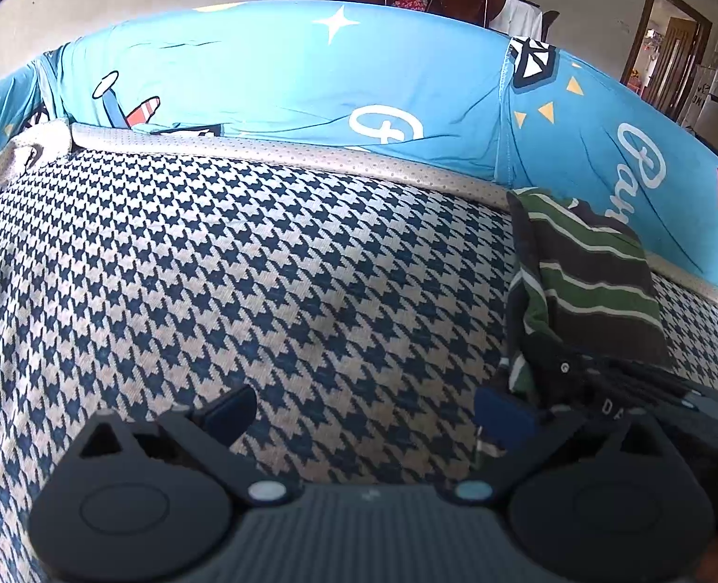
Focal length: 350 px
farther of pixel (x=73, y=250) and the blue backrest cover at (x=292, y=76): blue backrest cover at (x=292, y=76)
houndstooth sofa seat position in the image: (x=221, y=273)
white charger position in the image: no white charger in view
